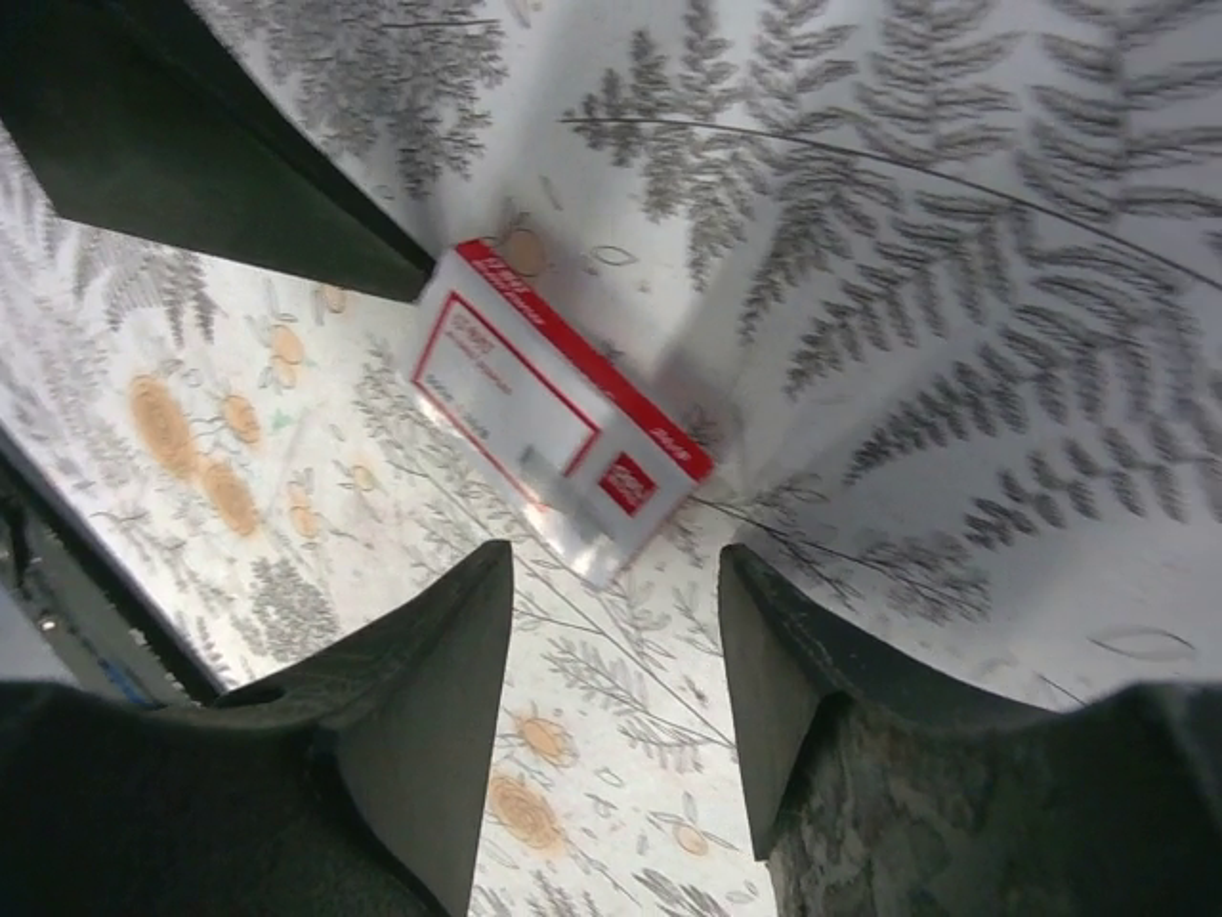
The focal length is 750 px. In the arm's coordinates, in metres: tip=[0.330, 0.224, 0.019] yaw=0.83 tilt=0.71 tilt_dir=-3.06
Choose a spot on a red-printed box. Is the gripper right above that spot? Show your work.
Red-printed box: at (569, 440)
Spot straight below the gripper: (620, 555)
Error right in the picture ≈ -0.012 m
Error up in the picture ≈ 0.022 m
Picture right, in the arm's axes = (cos(yaw), sin(yaw)) = (cos(0.83), sin(0.83)) = (0.675, 0.738)
Picture up, in the arm's axes = (-sin(yaw), cos(yaw)) = (-0.738, 0.675)
Move = error right × picture right + error up × picture up = -0.012 × (0.675, 0.738) + 0.022 × (-0.738, 0.675) = (-0.024, 0.006) m
Goal = tip + move = (0.330, 0.224) + (-0.024, 0.006) = (0.306, 0.230) m
Distance to move = √((-0.024)² + 0.006²) = 0.025 m
Lined up (within 0.02 m)? 0.025 ≥ 0.02, so no
